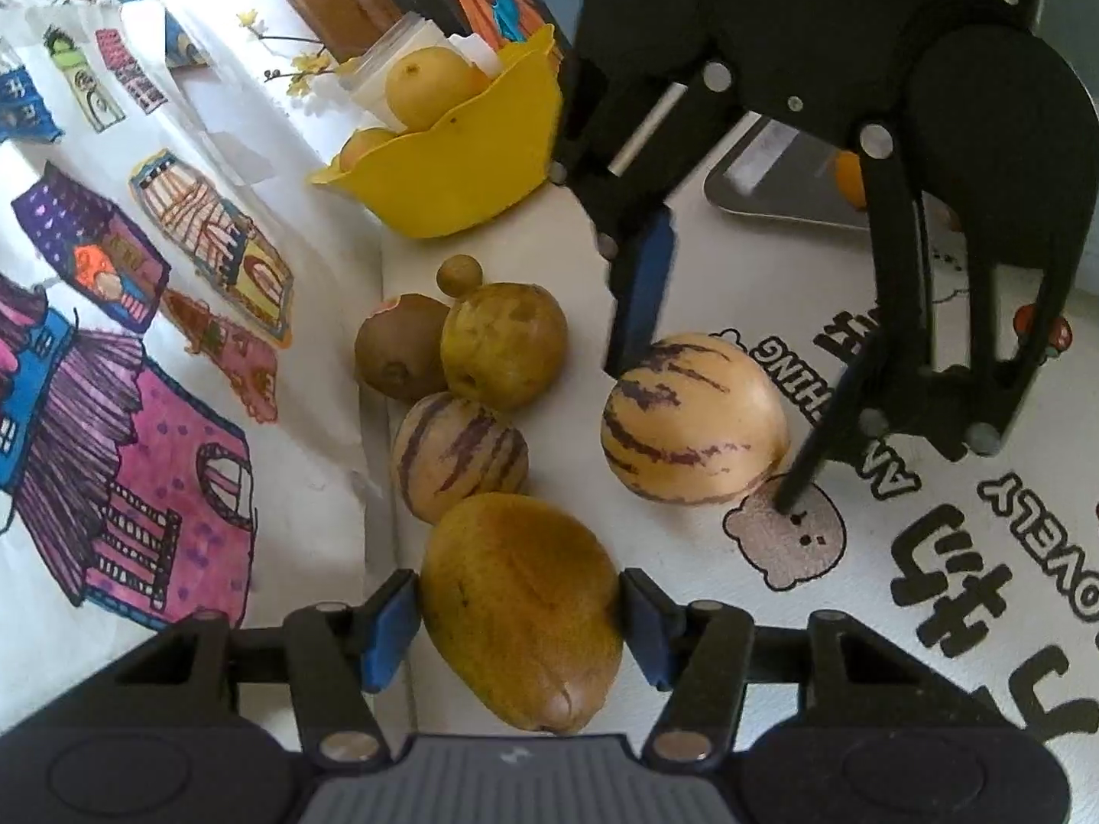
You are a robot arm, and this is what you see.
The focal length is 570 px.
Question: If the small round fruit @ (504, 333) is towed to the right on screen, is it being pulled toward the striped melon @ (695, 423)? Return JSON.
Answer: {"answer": "yes"}

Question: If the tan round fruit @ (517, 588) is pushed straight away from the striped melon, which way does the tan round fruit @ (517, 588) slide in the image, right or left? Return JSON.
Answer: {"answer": "left"}

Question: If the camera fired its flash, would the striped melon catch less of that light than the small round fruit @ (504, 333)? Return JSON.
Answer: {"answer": "no"}

